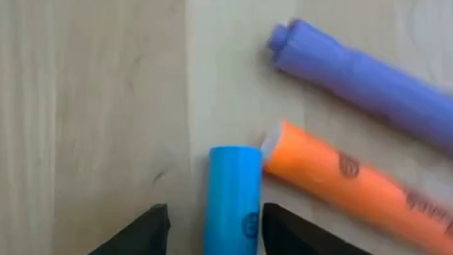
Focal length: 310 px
Along the camera's left-right direction, which way would the blue marker at (x=233, y=240) have to move to get closer to the orange marker at (x=361, y=195): left or right?

right

From the camera, which is not to the right of the other, the purple marker at (x=380, y=86) or the blue marker at (x=233, y=240)?

the blue marker

With y measured upward from the image's bottom edge, which of the orange marker at (x=361, y=195) or the blue marker at (x=233, y=240) comes first when sorting by y descending?

the orange marker

